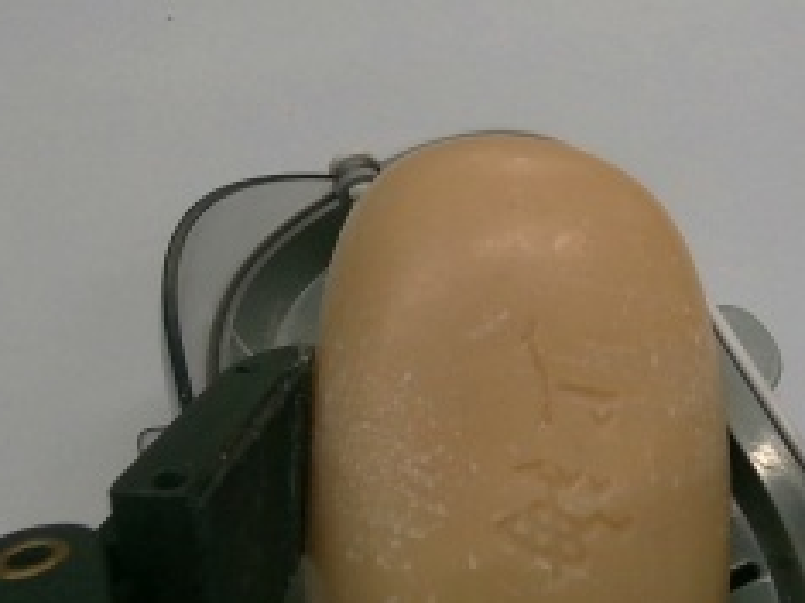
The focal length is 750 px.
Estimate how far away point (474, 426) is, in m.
0.083
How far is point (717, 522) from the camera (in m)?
0.086
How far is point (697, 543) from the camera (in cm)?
8.4
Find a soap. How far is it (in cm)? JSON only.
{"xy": [522, 495], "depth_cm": 8.0}
